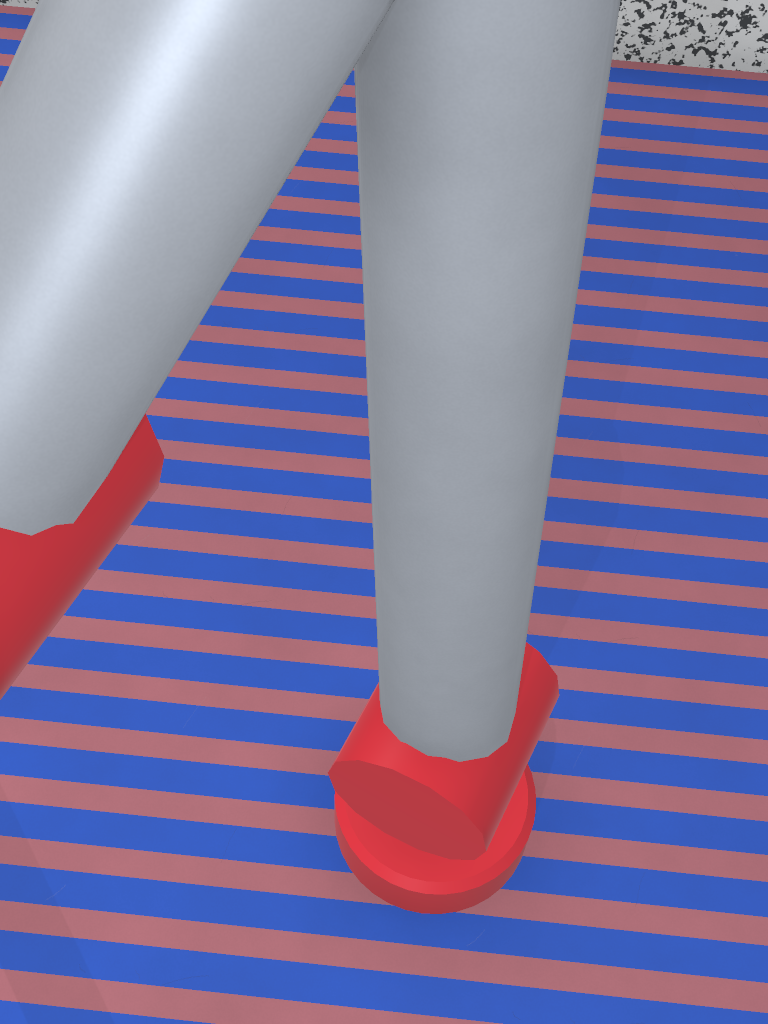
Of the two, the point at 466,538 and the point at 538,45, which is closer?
the point at 538,45

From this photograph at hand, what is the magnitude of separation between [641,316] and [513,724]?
358 mm

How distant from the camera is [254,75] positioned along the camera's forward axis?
0.21m

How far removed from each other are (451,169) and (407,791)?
0.28 metres

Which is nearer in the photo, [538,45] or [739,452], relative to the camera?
[538,45]

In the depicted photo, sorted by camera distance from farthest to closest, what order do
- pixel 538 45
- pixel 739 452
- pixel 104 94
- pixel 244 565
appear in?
pixel 739 452, pixel 244 565, pixel 538 45, pixel 104 94

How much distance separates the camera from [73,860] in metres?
0.58

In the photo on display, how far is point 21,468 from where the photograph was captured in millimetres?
251

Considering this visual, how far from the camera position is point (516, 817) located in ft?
1.83

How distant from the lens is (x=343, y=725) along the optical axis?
618 mm

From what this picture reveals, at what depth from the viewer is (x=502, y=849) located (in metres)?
0.55

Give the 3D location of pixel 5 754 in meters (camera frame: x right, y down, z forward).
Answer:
(-0.177, 0.113, 0.604)

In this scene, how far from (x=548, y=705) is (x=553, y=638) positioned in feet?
0.45

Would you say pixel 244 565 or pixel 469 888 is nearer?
pixel 469 888

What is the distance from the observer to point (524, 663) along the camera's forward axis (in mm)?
502

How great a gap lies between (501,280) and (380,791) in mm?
267

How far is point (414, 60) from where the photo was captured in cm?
23.8

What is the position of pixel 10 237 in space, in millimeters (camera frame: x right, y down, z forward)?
(-65, -48, 226)

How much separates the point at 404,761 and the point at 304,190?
464mm

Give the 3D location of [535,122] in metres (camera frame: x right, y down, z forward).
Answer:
(0.029, -0.074, 0.246)

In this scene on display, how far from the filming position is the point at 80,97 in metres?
0.21

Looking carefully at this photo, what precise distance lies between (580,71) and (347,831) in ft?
1.26

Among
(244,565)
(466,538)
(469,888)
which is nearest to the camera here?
(466,538)
